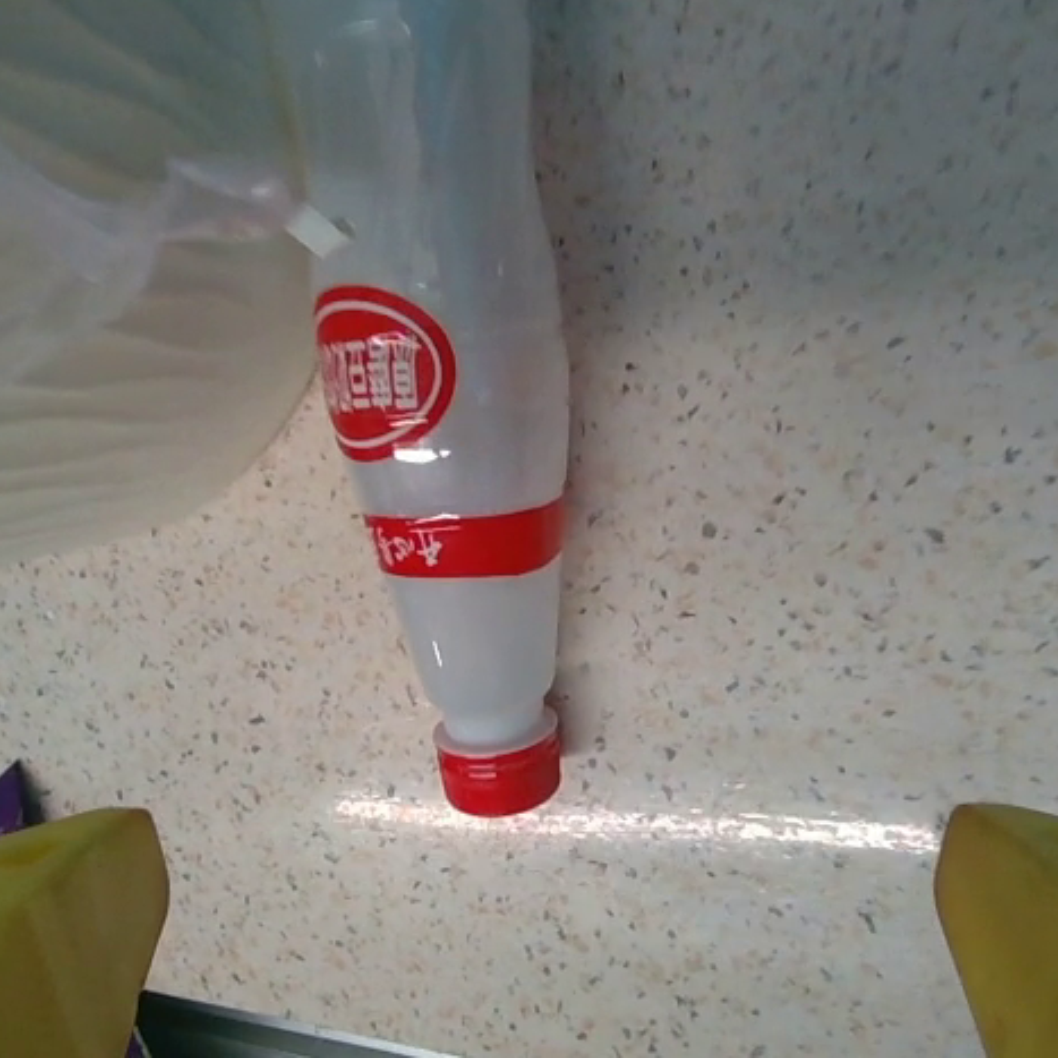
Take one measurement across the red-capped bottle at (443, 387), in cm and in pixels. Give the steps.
True size ≈ 5.2 cm
Opposite edges: (325, 400), (566, 374)
Size in pixels = √((566 − 325)² + (400 − 374)²) = 242 px
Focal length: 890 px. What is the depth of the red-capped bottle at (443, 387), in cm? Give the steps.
Depth = focal length × true size ÷ size in pixels = 890 × 5.2 ÷ 242 = 19.1 cm
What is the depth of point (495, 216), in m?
0.181
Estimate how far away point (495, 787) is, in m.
0.206
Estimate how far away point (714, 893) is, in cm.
21.7
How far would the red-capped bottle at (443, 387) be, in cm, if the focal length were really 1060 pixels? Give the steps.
Depth = focal length × true size ÷ size in pixels = 1060 × 5.2 ÷ 242 = 22.8 cm
